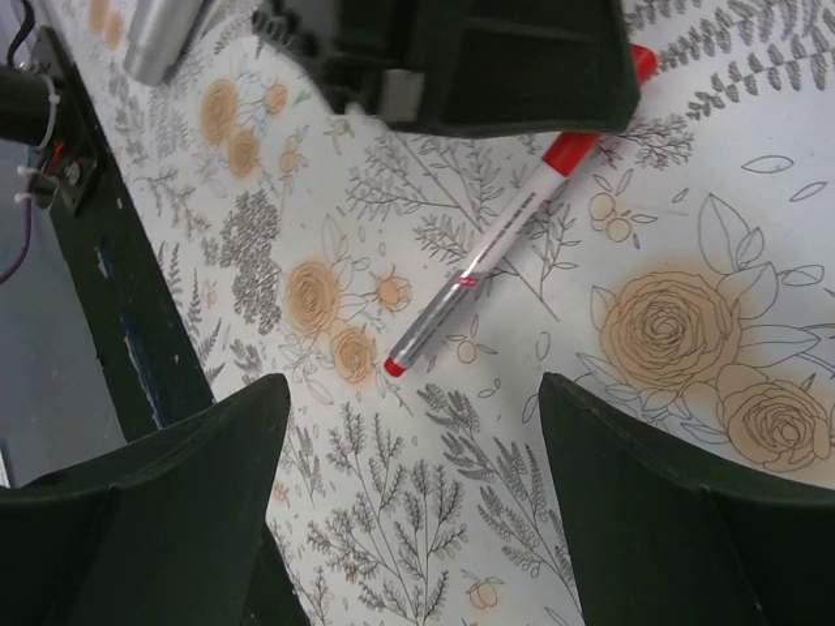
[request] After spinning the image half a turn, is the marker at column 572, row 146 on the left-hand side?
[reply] yes
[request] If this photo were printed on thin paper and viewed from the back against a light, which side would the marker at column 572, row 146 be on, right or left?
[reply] left
